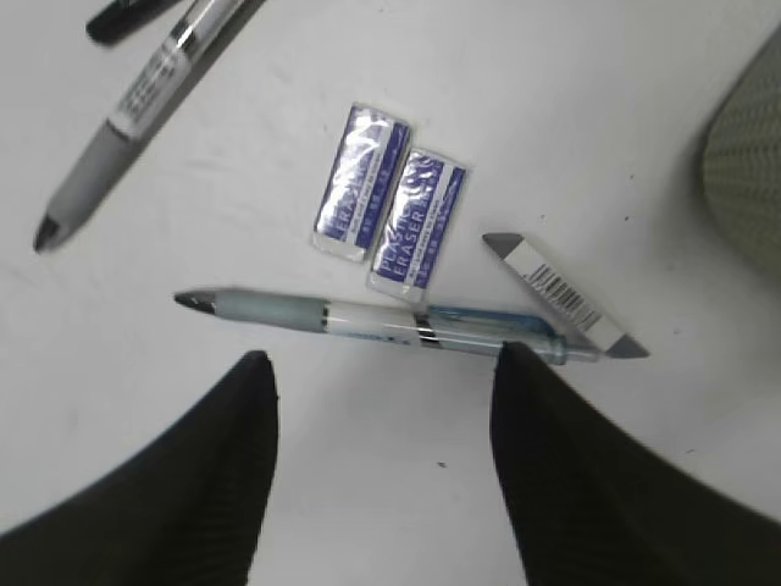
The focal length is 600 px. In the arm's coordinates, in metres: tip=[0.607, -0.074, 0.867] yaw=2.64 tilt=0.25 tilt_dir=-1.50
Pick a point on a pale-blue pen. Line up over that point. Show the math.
Pale-blue pen: pixel (366, 320)
Spot straight below the gripper: (415, 294)
Offset right in the image ≈ -0.017 m
Offset up in the image ≈ -0.010 m
Image right, in the arm's axes = (cos(yaw), sin(yaw)) = (cos(2.64), sin(2.64)) = (-0.877, 0.481)
Image up, in the arm's axes = (-sin(yaw), cos(yaw)) = (-0.481, -0.877)
Move = offset right × image right + offset up × image up = -0.017 × (-0.877, 0.481) + (-0.010) × (-0.481, -0.877) = (0.020, 0.001) m
Goal = tip + move = (0.607, -0.074) + (0.020, 0.001) = (0.627, -0.073) m
Distance to move = √(0.020² + 0.001²) = 0.02002 m
Lined up already (within 0.02 m)? 0.02002 ≥ 0.02, so no
